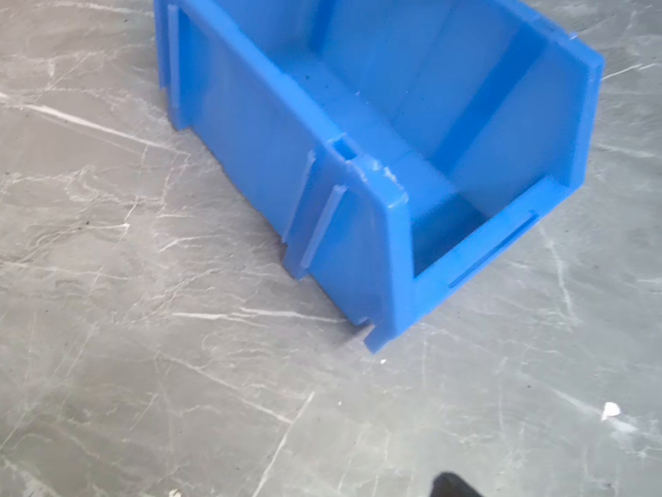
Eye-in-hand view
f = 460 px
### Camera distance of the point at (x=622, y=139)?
Close to 422 mm.

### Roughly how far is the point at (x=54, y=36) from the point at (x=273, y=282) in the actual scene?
Looks like 268 mm.

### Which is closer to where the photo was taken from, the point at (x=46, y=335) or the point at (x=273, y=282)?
Should be the point at (x=46, y=335).

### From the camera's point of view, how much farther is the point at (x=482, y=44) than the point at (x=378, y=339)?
Depth difference is 48 mm.

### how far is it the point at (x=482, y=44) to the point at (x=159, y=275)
Around 226 mm.

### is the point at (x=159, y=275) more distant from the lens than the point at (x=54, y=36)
Nope.

